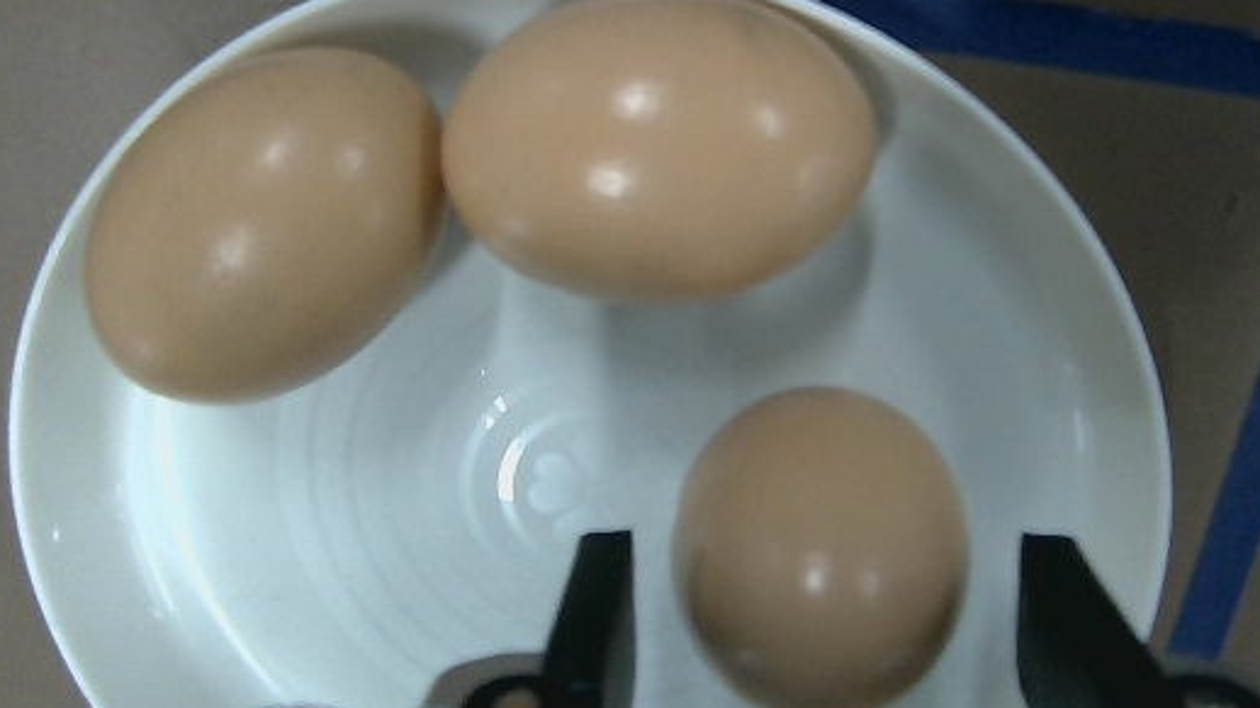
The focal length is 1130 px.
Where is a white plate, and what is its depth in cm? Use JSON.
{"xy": [419, 499], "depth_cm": 20.4}
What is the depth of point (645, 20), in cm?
15.1
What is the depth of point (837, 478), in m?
0.167
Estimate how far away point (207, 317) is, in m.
0.153
